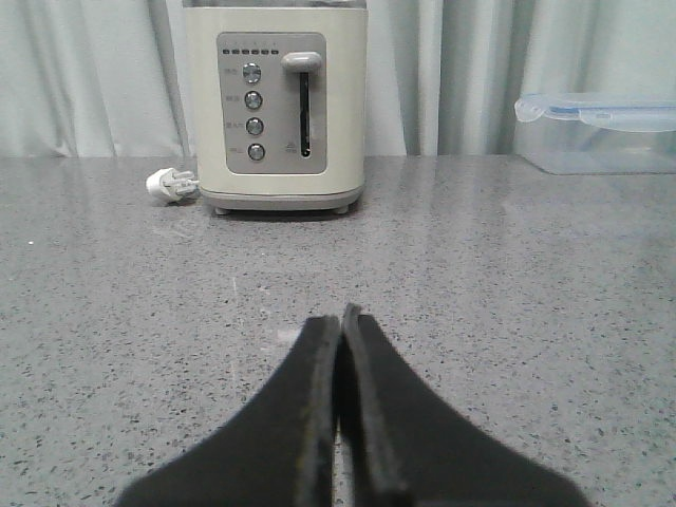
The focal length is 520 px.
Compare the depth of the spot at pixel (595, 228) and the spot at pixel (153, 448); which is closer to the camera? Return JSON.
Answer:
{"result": "spot at pixel (153, 448)"}
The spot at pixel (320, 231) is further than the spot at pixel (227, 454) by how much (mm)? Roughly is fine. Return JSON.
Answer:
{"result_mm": 367}
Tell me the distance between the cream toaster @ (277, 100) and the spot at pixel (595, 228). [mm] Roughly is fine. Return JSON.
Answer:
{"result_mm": 284}
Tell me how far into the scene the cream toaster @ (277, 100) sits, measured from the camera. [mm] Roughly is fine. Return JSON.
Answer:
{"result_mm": 408}
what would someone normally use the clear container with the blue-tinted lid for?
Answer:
it's normally used for storing food or other small items.
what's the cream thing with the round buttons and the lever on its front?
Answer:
a toaster
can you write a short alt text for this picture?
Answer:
a cream toaster and a clear plastic container sit at the back of a speckled grey countertop.
